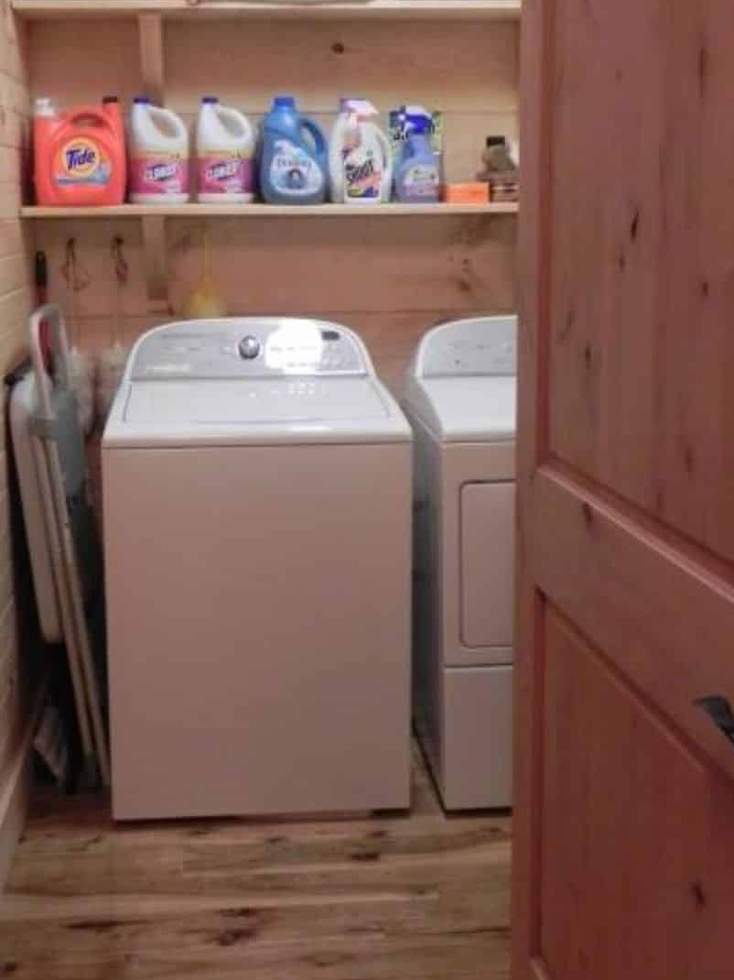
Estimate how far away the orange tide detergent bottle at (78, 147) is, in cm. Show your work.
Endpoints: (78, 106), (78, 208)
Physical size ≈ 24.9 cm
Size in the image = 208 − 106 = 102 px
Focal length ≈ 1050 px
Depth = focal length × physical size ÷ size in the image = 1050 × 24.9 ÷ 102 = 256.3 cm
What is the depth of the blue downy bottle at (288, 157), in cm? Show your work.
Endpoints: (289, 95), (288, 206)
Physical size ≈ 27.3 cm
Size in the image = √((289 − 288)² + (206 − 95)²) = 111 px
Depth = focal length × physical size ÷ size in the image = 1050 × 27.3 ÷ 111 = 258.2 cm
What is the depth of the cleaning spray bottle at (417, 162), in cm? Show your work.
Endpoints: (416, 107), (416, 205)
Physical size ≈ 24.7 cm
Size in the image = 205 − 107 = 98 px
Depth = focal length × physical size ÷ size in the image = 1050 × 24.7 ÷ 98 = 264.6 cm
